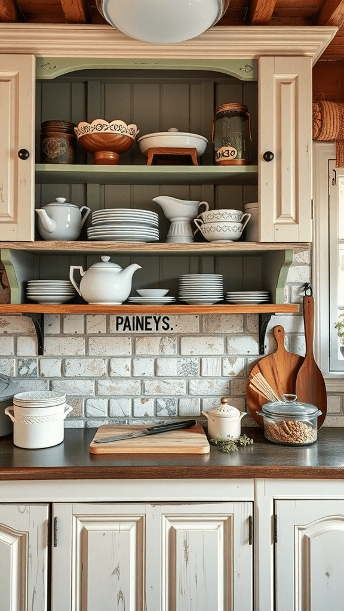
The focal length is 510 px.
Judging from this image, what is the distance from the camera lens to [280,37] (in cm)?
194

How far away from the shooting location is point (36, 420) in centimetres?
189

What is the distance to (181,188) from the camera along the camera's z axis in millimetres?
2258

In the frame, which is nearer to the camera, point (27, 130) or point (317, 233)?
point (27, 130)

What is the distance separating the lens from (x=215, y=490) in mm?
1689

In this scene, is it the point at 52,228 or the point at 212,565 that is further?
the point at 52,228

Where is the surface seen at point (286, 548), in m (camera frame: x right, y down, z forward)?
(0.38, 0.81, 1.68)

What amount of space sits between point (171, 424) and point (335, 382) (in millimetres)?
780

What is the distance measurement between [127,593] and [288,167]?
1622 mm

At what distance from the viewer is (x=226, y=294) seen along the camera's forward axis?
212 centimetres

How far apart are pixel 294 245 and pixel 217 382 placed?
706 mm

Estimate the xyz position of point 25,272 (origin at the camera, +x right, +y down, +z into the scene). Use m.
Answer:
(-0.61, -0.14, 2.10)

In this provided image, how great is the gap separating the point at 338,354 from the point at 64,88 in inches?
67.5

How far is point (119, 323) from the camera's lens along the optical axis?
2248 millimetres

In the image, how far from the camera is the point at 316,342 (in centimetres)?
229

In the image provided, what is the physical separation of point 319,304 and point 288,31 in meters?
1.12

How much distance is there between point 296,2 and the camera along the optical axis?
203cm

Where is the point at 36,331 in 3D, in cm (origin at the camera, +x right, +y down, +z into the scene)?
(-59, 11, 220)

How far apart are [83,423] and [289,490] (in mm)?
955

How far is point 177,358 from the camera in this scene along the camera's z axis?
88.7 inches
